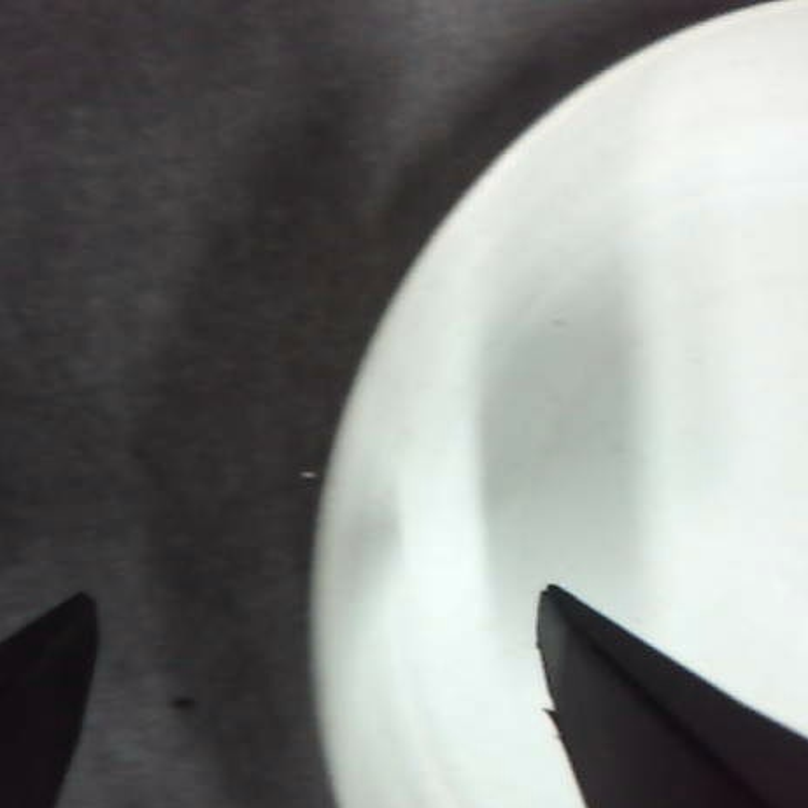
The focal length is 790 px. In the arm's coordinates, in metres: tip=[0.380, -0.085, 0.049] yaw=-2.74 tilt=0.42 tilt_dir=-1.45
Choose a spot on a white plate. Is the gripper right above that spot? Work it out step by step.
White plate: pixel (609, 404)
Going straight down, the gripper lands at: (320, 604)
Offset right in the image ≈ 0.060 m
Offset up in the image ≈ 0.034 m
Image right, in the arm's axes = (cos(yaw), sin(yaw)) = (cos(-2.74), sin(-2.74)) = (-0.920, -0.391)
Image up, in the arm's axes = (-sin(yaw), cos(yaw)) = (0.391, -0.920)
Move = offset right * image right + offset up * image up = 0.060 * (-0.920, -0.391) + 0.034 * (0.391, -0.920) = (-0.042, -0.055) m
Target = tip + move = (0.380, -0.085) + (-0.042, -0.055) = (0.338, -0.140) m
Length of the move = sqrt((-0.042)^2 + (-0.055)^2) = 0.069 m
Lined up (within 0.02 m)? 0.069 >= 0.02, so no
